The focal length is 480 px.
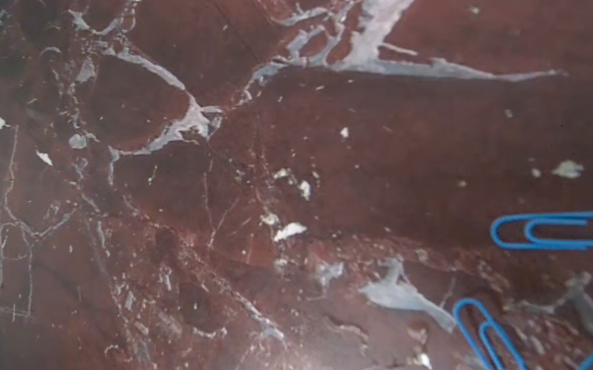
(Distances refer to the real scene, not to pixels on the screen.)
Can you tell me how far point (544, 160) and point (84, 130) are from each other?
0.182m

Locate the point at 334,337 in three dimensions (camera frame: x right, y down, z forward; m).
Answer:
(0.010, 0.044, 0.157)

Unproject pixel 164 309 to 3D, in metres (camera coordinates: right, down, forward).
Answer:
(-0.054, 0.046, 0.189)

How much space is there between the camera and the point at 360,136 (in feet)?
0.499

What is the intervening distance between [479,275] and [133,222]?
5.18 inches

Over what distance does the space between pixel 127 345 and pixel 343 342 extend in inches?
3.84

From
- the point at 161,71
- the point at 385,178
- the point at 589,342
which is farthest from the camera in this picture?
the point at 161,71

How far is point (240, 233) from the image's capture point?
17.2 cm

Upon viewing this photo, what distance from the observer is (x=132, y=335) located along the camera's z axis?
0.197m

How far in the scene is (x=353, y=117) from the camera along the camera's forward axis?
0.501ft

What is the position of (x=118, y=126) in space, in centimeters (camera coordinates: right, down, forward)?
(-8.0, -2.4, 20.2)

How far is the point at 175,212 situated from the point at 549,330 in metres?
0.124

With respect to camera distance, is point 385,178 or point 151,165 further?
point 151,165

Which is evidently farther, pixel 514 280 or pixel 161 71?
pixel 161 71

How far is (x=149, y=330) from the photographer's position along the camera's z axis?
193 mm

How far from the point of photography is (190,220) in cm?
18.3

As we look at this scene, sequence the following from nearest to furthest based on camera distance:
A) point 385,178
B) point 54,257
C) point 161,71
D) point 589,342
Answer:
point 589,342, point 385,178, point 161,71, point 54,257

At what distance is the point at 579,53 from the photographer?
0.127 metres

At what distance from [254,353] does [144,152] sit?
0.087m

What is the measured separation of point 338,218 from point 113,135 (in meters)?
0.111

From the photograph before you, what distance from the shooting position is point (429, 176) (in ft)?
0.470

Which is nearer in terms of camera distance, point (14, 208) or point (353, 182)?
point (353, 182)

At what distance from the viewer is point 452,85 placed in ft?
0.460
